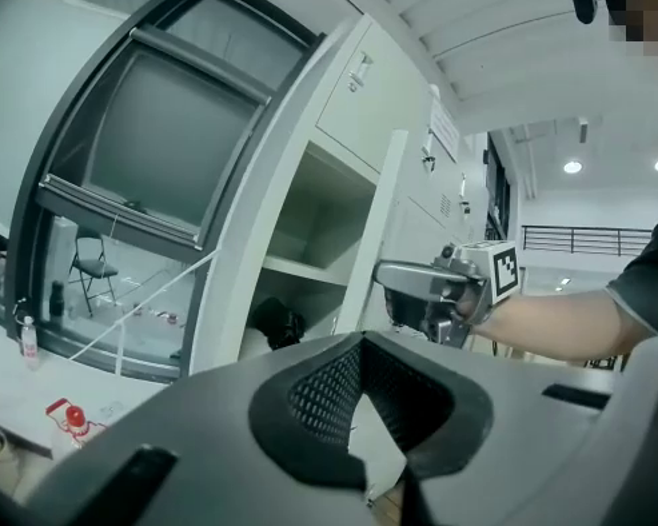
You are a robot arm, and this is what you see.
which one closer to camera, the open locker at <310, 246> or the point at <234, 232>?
the point at <234, 232>
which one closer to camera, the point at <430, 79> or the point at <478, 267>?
the point at <478, 267>
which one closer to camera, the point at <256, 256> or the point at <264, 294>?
the point at <256, 256>
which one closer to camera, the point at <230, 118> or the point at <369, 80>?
the point at <369, 80>
